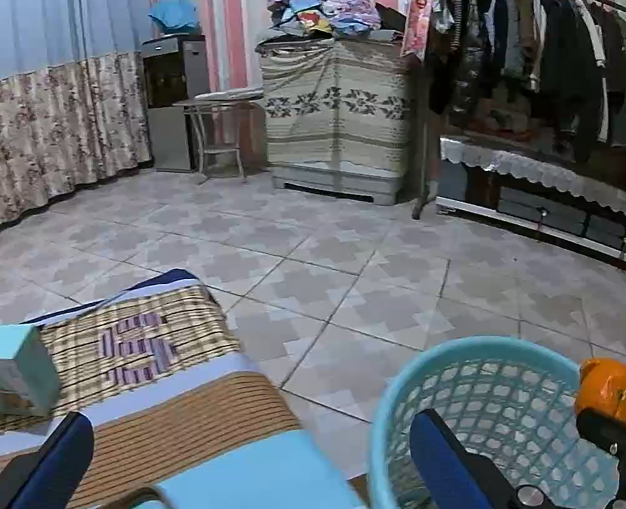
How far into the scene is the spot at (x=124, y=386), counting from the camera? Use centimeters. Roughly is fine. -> About 29 centimeters
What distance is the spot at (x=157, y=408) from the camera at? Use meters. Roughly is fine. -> About 0.27 meters
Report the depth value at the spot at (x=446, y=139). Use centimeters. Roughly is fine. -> About 183 centimeters
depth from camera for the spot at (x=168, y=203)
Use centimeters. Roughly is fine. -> About 209 centimeters
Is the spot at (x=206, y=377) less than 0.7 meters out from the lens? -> Yes
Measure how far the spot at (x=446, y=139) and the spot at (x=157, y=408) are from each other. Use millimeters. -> About 1892 millimeters
